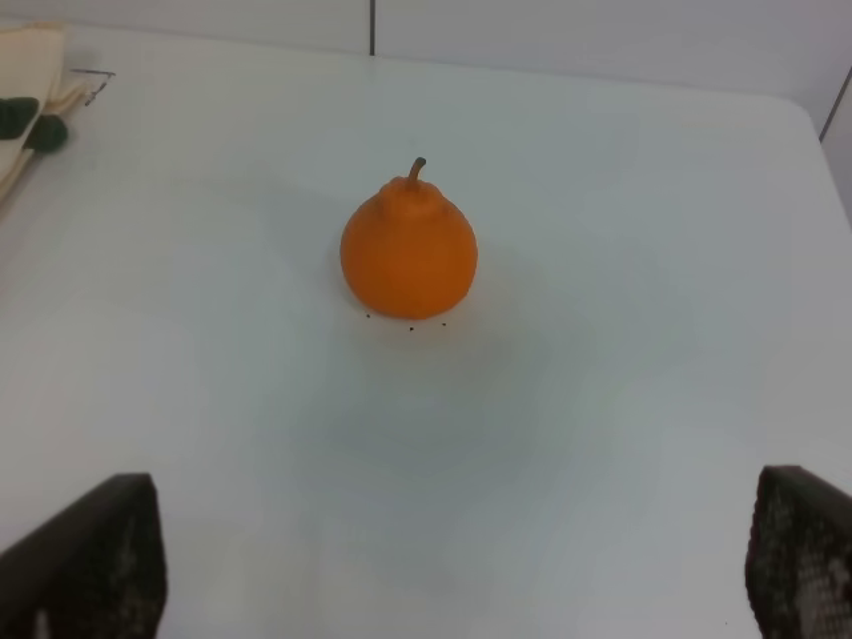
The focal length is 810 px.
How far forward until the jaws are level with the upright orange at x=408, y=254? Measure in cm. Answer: 33.4
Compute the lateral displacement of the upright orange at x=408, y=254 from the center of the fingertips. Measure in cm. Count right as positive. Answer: -0.4
